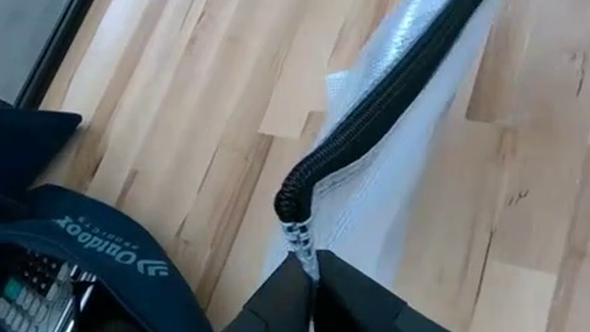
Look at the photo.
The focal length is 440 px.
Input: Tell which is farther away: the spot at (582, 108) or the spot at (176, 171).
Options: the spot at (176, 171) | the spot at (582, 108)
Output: the spot at (176, 171)
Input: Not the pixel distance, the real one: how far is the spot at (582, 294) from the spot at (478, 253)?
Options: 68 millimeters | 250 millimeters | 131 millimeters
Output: 68 millimeters
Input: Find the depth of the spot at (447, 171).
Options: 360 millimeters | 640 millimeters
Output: 360 millimeters
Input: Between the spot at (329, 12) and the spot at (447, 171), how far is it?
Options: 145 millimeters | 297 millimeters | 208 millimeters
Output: 208 millimeters
